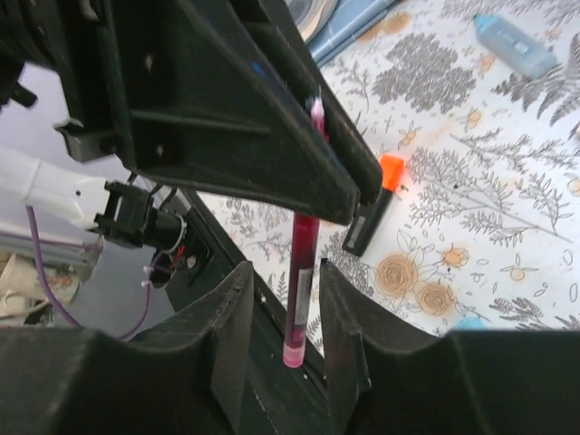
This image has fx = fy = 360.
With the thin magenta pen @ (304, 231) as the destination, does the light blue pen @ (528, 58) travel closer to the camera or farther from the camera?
closer
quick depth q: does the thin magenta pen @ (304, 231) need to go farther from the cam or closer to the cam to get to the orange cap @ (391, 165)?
farther
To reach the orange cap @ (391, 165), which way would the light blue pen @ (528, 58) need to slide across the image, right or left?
left
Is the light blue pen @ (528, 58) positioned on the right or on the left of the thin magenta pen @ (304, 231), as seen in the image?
right
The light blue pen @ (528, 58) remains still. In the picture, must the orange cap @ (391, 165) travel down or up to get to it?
up
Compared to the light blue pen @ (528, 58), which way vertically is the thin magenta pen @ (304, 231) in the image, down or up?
down
